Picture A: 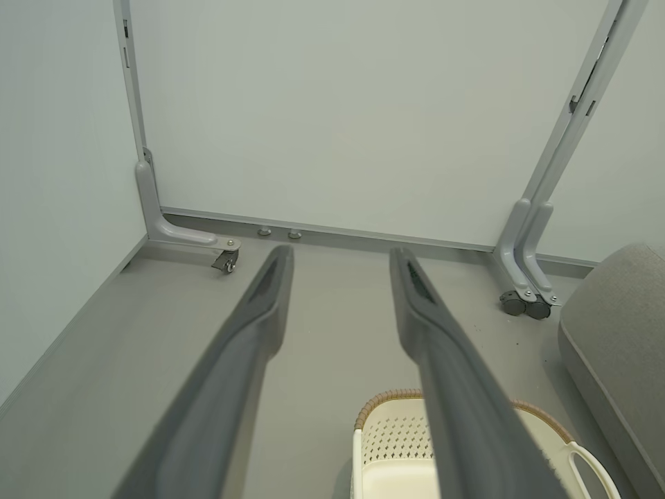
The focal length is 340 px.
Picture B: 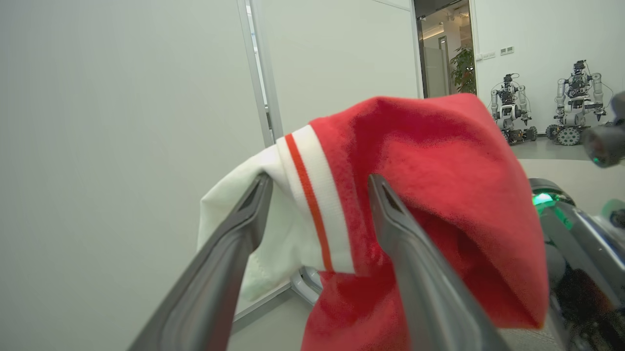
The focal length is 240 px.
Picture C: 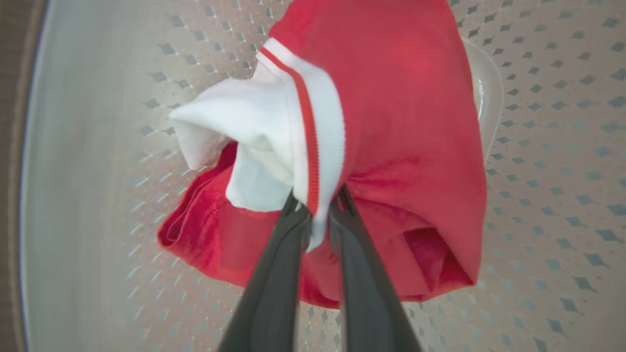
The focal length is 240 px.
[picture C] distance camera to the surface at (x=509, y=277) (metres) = 0.157
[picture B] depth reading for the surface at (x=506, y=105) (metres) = 3.134
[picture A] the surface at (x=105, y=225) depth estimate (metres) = 0.603
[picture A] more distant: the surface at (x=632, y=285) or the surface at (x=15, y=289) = surface at (x=632, y=285)
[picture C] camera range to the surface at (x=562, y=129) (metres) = 0.151
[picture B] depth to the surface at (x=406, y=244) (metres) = 0.076
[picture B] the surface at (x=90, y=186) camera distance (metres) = 0.557
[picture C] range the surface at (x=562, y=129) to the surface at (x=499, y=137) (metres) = 0.047
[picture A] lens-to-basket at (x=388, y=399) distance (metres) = 0.455
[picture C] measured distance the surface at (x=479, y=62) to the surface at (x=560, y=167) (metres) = 0.096
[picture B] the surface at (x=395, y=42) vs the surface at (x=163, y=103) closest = surface at (x=163, y=103)
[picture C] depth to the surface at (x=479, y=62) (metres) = 0.186
